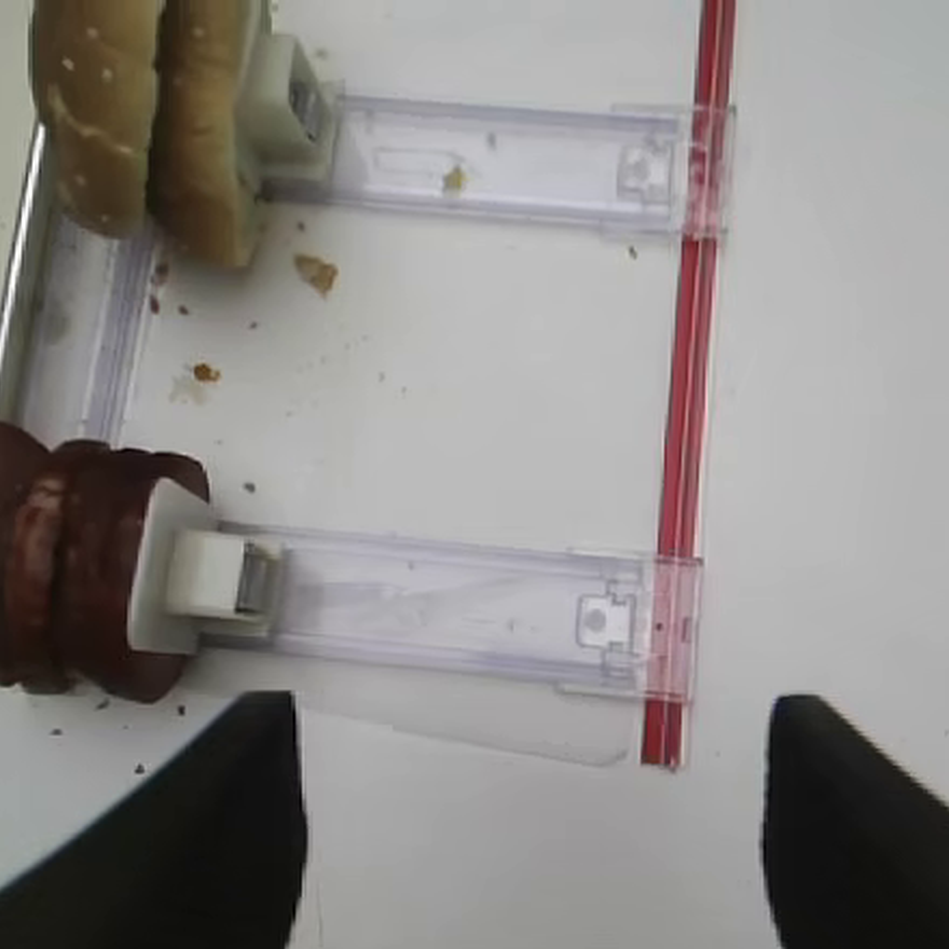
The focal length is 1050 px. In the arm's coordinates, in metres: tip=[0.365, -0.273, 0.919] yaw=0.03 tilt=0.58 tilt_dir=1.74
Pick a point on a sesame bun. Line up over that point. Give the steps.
Sesame bun: pixel (145, 98)
Going straight down, the gripper lands at: (582, 728)
Gap right in the picture: about -0.088 m
Gap up in the picture: about 0.132 m
Picture right, in the arm's axes = (cos(yaw), sin(yaw)) = (cos(0.03), sin(0.03)) = (1.000, 0.030)
Picture up, in the arm's axes = (-sin(yaw), cos(yaw)) = (-0.030, 1.000)
Move = gap right * picture right + gap up * picture up = -0.088 * (1.000, 0.030) + 0.132 * (-0.030, 1.000) = (-0.092, 0.129) m
Target = tip + move = (0.365, -0.273) + (-0.092, 0.129) = (0.273, -0.144) m
Length of the move = sqrt((-0.092)^2 + 0.129^2) = 0.158 m
Lined up already (within 0.02 m)? 0.158 >= 0.02, so no
